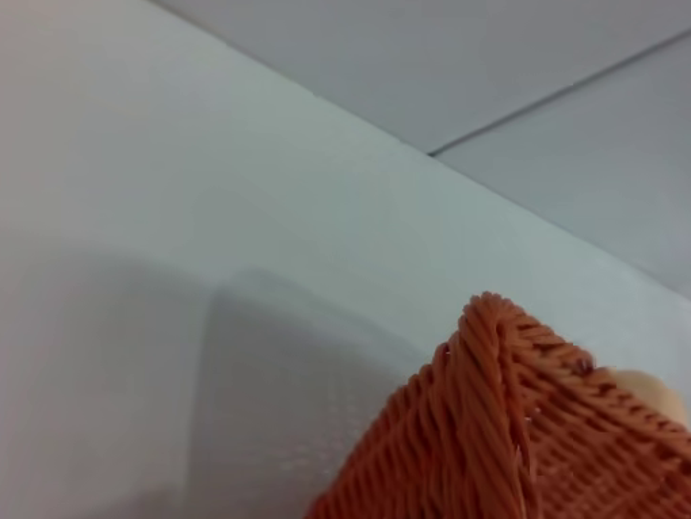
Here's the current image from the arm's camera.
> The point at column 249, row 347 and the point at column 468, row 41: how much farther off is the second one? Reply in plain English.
Depth-wise, the point at column 468, row 41 exceeds the point at column 249, row 347 by 74mm.
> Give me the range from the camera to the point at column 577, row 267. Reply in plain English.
Looking through the camera, the point at column 577, row 267 is about 569mm away.
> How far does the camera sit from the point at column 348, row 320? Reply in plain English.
By my estimate, the point at column 348, row 320 is 333mm from the camera.
